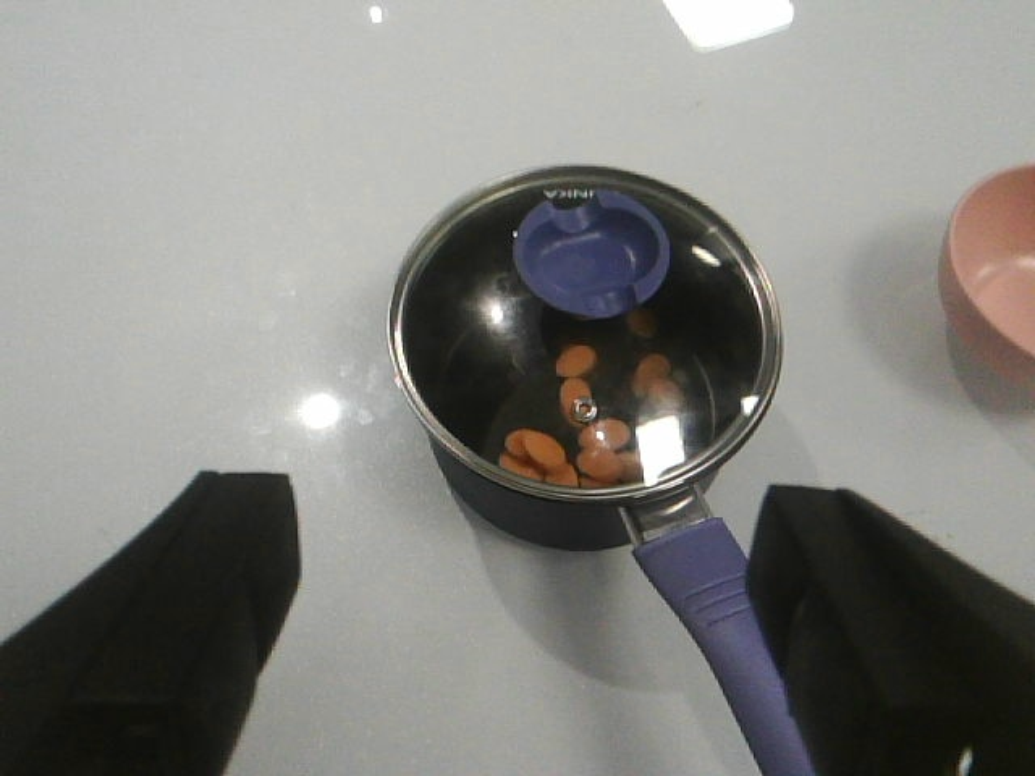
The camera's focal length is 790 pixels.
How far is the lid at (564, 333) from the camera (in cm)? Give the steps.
Physical span: about 17.2 cm
Opposite edges: (390, 333), (778, 333)
Apparent span = 778 - 390 = 388 px
Depth = focal length * physical span / apparent span = 790 * 17.2 / 388 = 35.0 cm
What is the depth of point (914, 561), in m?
0.085
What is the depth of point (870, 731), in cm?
7.4
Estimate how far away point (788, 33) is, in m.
0.588
